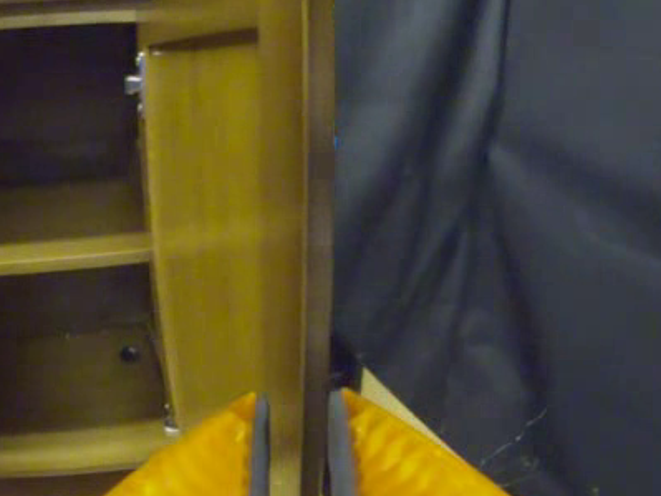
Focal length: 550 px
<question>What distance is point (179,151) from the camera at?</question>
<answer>Roughly 11.8 inches.</answer>
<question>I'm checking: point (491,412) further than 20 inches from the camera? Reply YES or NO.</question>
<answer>YES</answer>
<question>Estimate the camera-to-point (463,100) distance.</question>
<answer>39.7 inches.</answer>
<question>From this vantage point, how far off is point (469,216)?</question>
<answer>43.9 inches.</answer>
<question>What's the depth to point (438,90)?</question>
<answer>Roughly 38.5 inches from the viewpoint.</answer>
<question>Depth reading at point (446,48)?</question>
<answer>I'd say 36.9 inches.</answer>
